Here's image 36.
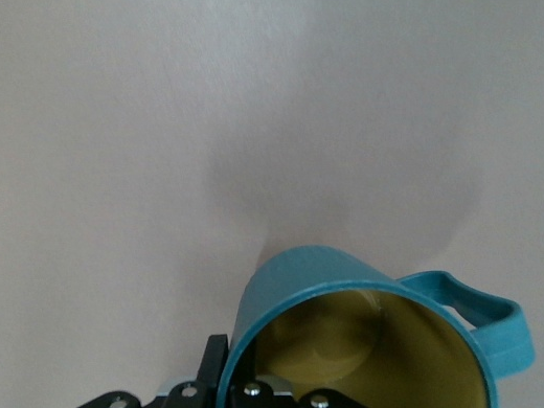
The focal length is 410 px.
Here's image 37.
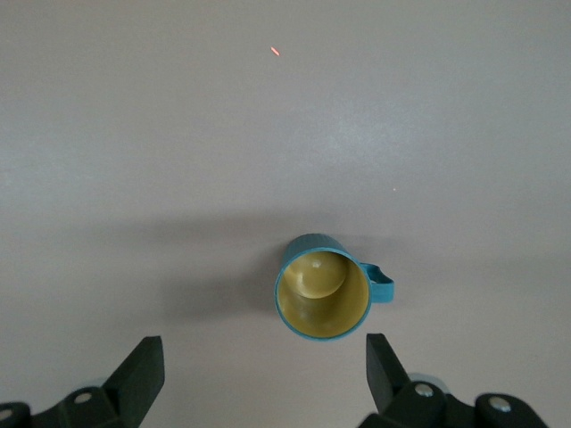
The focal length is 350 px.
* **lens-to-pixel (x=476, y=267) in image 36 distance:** 23.2 cm
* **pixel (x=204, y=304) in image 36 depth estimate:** 23.0 cm
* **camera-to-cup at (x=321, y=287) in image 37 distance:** 37.9 cm
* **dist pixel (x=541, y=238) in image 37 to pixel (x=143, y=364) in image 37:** 40.7 cm
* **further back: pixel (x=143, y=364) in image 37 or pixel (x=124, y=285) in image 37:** Pixel (x=124, y=285) in image 37
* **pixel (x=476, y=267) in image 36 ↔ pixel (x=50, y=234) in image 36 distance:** 24.3 cm
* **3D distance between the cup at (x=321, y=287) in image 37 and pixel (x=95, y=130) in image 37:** 29.8 cm
